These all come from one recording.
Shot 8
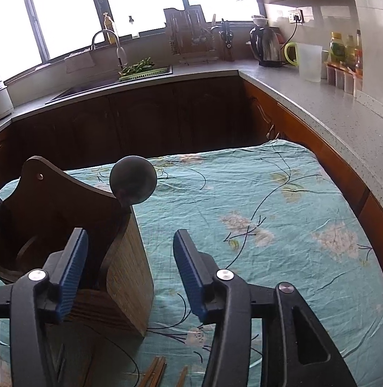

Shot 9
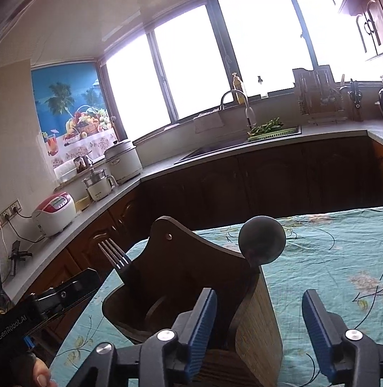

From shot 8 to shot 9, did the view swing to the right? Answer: No.
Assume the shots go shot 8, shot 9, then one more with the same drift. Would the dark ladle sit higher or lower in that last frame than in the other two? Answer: Lower.
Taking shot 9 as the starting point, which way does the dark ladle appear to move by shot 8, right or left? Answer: Left.
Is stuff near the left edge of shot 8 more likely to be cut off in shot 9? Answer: No.
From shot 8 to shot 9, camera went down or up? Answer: Up.
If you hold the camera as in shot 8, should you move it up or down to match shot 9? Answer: Up.
